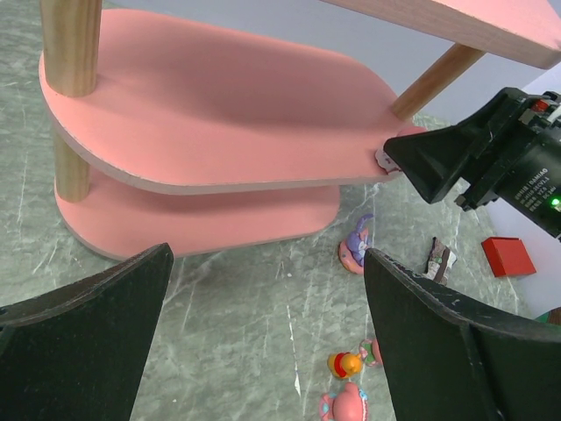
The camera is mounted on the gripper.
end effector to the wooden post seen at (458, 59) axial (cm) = 27.3
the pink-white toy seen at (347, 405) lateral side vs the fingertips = right
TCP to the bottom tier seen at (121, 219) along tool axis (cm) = 15.2
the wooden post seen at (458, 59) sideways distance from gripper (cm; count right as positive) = +19.1
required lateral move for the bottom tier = left
